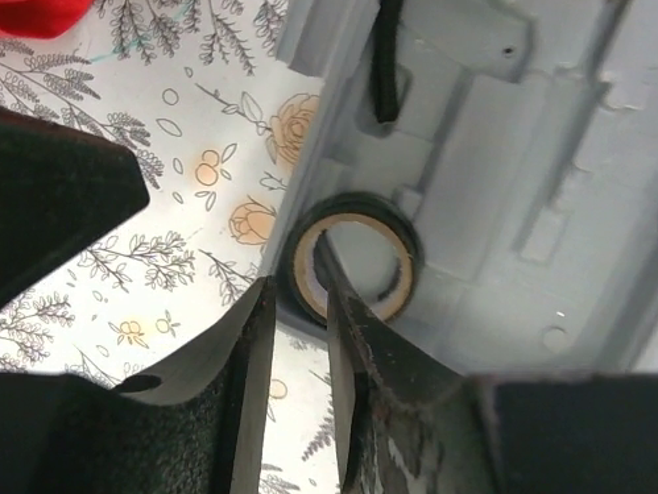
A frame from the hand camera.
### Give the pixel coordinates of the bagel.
The camera can't see the bagel from here.

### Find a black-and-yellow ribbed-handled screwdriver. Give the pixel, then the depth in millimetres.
I'd need a view that shows the black-and-yellow ribbed-handled screwdriver, and this one doesn't.

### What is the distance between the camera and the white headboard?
There isn't a white headboard in this view.

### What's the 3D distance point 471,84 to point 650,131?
About 54 mm.

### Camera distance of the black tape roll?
Somewhere near 179 mm.

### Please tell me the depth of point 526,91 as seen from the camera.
Point 526,91 sits about 155 mm away.

